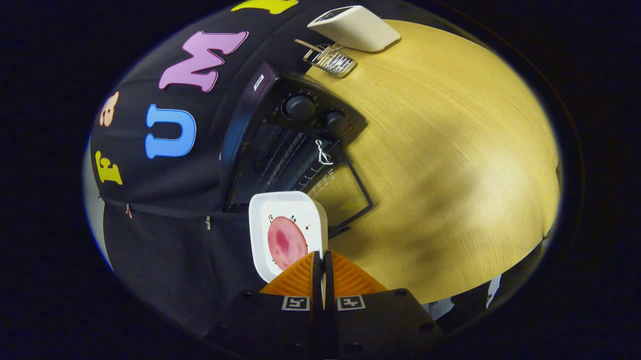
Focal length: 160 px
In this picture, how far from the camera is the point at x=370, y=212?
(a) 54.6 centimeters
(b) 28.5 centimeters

(b) 28.5 centimeters

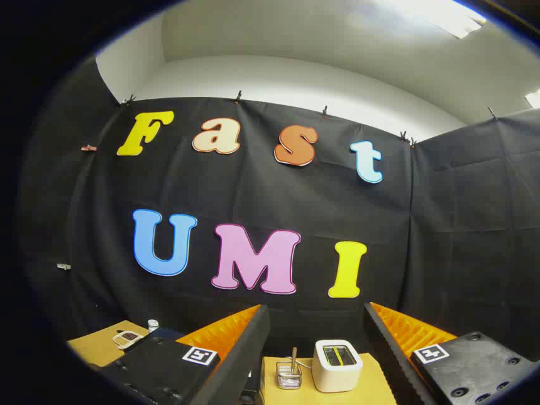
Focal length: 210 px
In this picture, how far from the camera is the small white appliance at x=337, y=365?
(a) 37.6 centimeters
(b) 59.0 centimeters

(a) 37.6 centimeters

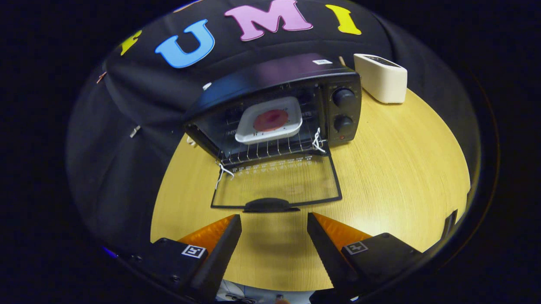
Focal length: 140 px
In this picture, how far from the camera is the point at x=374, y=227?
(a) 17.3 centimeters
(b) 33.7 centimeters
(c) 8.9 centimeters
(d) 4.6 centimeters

(a) 17.3 centimeters

